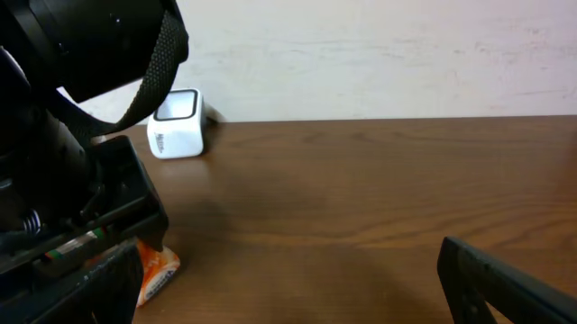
Subtracting the camera distance of the scanner at pixel (177, 125) from that of the orange packet at pixel (155, 270), is the result negative or positive?
negative

A robot reported the orange packet at pixel (155, 270) as the more distant object compared with the scanner at pixel (177, 125). Was that report accurate?
no

